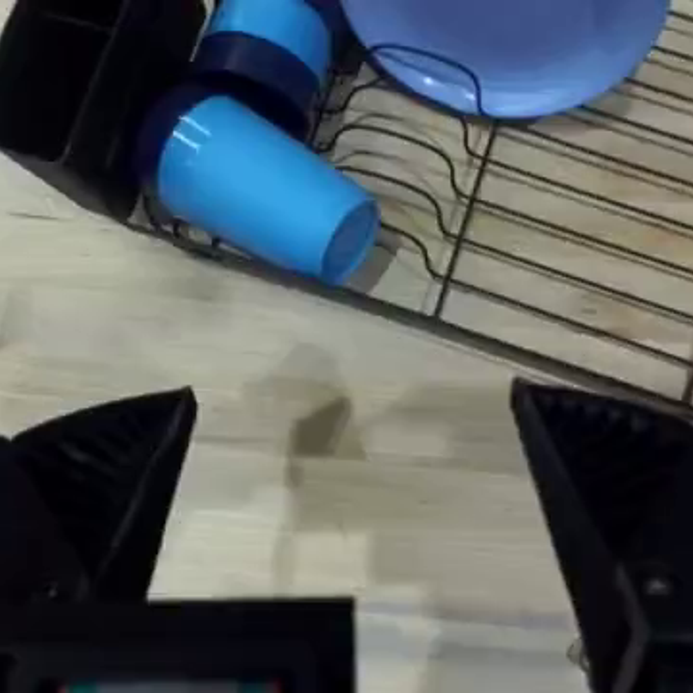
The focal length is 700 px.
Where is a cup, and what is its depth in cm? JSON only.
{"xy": [233, 176], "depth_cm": 35.9}
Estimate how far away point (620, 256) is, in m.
0.453
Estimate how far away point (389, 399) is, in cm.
44.3
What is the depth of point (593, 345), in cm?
44.5
